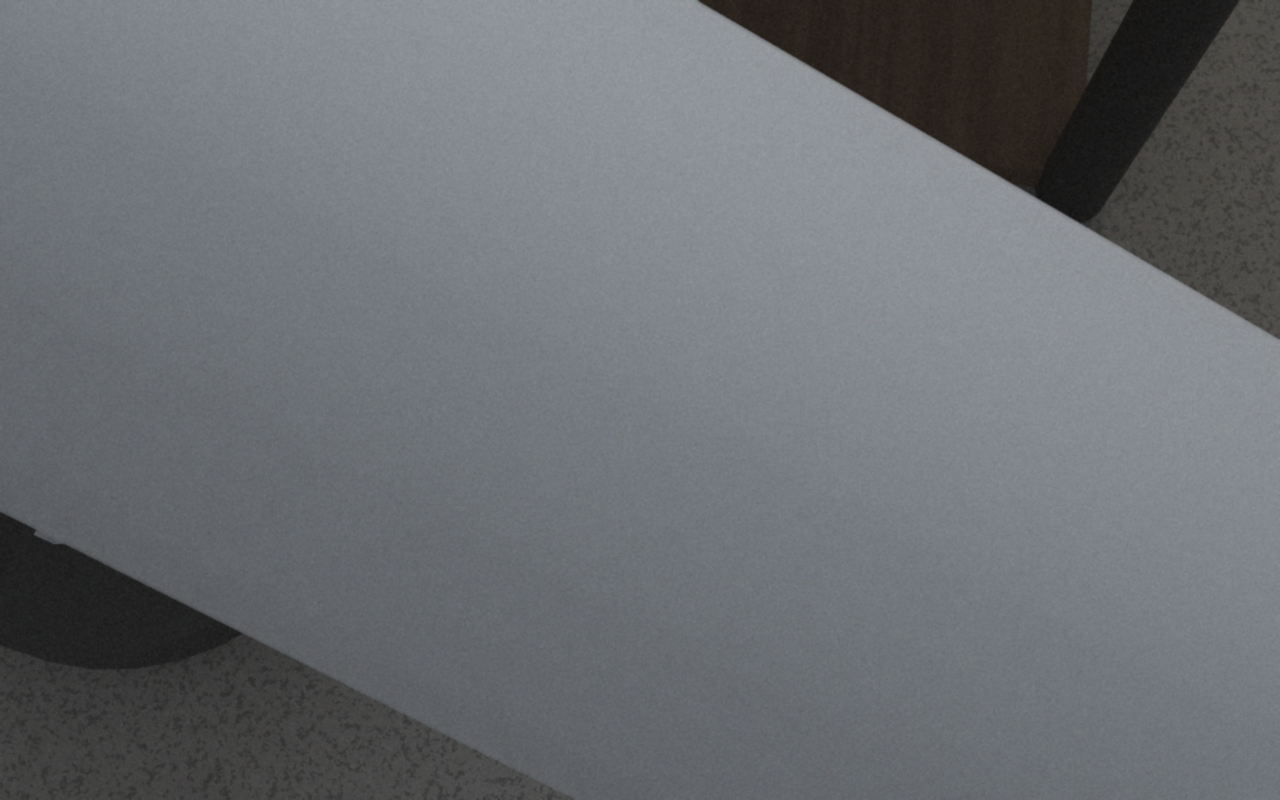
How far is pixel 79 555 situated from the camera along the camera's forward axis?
1.479 ft

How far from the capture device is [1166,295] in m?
0.180

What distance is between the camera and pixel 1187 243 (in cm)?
50.6

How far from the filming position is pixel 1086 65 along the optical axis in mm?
507

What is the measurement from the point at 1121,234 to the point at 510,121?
38.7cm

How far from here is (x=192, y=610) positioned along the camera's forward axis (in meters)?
0.447

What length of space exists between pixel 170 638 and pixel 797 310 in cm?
33.0

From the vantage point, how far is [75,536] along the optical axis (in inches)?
6.70

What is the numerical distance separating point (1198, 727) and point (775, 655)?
0.039 metres

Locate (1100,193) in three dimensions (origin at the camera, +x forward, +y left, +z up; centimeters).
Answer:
(48.5, -12.7, 5.7)

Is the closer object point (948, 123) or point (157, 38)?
point (157, 38)

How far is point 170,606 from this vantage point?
447 millimetres

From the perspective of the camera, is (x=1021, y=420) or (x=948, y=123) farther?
(x=948, y=123)

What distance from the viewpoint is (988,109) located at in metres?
0.504

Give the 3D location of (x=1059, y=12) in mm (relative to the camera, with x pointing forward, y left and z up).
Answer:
(511, -122, 113)

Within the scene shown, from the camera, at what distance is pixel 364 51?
148 mm

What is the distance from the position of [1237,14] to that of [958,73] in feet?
0.296

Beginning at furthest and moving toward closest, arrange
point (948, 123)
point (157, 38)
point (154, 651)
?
point (948, 123), point (154, 651), point (157, 38)

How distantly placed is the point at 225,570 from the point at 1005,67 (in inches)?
15.38

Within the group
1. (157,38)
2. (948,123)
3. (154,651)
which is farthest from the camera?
(948,123)

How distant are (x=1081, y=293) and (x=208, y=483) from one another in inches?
3.27

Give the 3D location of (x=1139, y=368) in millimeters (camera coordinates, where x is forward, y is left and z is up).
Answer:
(166, -47, 3)
